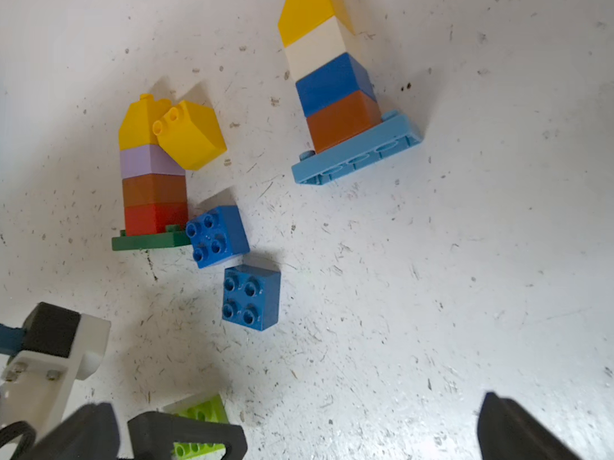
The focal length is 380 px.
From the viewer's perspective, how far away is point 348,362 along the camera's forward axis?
22.9cm

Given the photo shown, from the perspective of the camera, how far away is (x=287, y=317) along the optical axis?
9.71 inches

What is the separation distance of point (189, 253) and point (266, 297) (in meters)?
0.08

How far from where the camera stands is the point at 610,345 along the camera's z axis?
17.6 centimetres

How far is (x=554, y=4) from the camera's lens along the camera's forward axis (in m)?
0.18

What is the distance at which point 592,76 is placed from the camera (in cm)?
17.2

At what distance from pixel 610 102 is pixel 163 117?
0.799ft

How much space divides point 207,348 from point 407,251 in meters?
0.16

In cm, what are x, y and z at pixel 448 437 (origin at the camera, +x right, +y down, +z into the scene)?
(7.4, 10.1, 20.7)

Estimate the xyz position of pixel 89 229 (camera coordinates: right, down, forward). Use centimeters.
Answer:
(-19.9, -0.1, 33.5)

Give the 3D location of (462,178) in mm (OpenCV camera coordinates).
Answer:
(79, -25, 197)

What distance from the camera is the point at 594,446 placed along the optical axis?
0.592ft

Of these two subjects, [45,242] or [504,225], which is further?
[45,242]

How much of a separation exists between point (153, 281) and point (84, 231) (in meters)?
0.10

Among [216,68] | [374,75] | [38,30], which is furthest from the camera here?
[38,30]

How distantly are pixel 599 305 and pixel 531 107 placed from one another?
8.9cm

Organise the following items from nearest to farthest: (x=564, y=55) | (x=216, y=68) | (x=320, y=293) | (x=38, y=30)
(x=564, y=55), (x=320, y=293), (x=216, y=68), (x=38, y=30)

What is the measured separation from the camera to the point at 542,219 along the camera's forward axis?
0.18 meters

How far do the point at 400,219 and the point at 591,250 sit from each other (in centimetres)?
8.5

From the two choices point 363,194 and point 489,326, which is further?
point 363,194

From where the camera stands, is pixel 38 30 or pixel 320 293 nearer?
pixel 320 293

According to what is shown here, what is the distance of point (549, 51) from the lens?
0.586ft

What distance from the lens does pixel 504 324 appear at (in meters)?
0.19
